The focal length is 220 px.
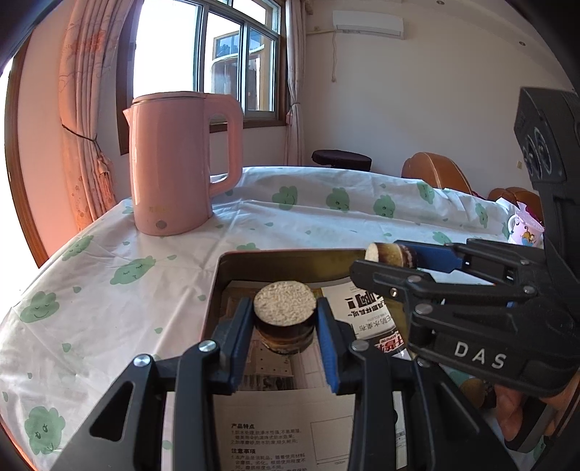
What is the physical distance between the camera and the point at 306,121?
2.243m

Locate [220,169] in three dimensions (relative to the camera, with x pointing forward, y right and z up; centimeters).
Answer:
(142.5, -43.9, 54.4)

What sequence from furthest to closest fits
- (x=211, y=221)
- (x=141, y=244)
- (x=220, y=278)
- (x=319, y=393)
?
(x=211, y=221) > (x=141, y=244) > (x=220, y=278) > (x=319, y=393)

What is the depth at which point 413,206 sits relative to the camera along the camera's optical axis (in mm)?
382

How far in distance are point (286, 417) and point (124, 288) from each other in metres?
0.216

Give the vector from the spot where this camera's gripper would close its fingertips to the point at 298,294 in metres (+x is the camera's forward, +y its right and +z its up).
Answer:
(-0.013, 0.008, 0.010)

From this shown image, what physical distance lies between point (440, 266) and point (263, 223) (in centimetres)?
26.4

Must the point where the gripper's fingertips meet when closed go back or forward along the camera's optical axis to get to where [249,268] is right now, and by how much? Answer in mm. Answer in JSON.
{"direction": "forward", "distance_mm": 81}

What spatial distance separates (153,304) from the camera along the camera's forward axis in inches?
7.63

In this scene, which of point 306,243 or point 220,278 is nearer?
point 220,278

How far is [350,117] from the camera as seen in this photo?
207.0 cm

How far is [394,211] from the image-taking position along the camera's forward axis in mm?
385

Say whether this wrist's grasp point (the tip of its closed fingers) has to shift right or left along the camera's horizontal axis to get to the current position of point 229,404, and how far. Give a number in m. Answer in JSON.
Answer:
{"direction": "left", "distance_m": 0.037}

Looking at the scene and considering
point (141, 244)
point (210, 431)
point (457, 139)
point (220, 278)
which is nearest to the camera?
point (210, 431)

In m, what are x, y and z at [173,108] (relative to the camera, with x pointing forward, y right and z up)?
(0.226, -0.148, 0.186)

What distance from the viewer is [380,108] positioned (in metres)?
1.887

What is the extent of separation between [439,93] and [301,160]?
182.2cm

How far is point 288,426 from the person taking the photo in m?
0.110

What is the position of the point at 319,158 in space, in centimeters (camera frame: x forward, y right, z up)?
(194.2, 34.0, 84.3)

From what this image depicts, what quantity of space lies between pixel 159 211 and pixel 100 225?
0.127 m

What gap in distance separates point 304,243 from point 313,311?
19.6cm

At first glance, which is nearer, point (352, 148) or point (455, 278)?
point (455, 278)

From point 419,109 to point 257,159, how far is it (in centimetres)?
184.8

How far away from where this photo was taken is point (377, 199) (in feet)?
1.268

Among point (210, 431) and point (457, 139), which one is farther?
point (457, 139)

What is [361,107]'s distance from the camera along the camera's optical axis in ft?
6.439

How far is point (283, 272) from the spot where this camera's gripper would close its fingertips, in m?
0.089
